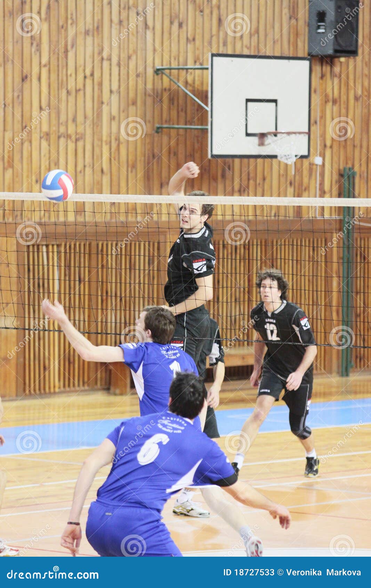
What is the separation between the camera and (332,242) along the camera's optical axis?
2945cm

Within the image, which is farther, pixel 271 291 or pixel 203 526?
pixel 271 291

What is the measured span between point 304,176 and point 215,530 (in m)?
17.3

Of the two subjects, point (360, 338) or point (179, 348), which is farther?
point (360, 338)

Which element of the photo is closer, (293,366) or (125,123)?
(293,366)

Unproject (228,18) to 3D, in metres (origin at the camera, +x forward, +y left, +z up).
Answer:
(27.23, -0.70, 4.52)

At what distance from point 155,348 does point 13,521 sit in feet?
8.34

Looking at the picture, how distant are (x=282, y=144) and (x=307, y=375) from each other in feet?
36.9

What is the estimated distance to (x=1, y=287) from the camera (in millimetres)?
24000

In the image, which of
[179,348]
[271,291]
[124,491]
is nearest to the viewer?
[124,491]

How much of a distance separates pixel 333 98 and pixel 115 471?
22.0m

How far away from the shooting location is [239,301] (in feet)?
89.8

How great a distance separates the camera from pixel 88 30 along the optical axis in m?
25.0

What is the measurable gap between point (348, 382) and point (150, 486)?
20.9 m

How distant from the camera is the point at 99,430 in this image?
20187 millimetres

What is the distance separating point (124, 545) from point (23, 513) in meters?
5.35

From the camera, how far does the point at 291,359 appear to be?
53.1 feet

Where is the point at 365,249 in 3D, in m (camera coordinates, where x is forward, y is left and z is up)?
(30.08, -3.26, 0.81)

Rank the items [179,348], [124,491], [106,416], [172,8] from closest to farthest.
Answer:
[124,491]
[179,348]
[106,416]
[172,8]

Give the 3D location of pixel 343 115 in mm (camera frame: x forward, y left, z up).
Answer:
(29750, -2841, 3200)

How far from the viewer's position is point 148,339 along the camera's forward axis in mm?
10852

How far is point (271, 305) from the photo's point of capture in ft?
52.4

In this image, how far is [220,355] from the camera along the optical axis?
15070mm
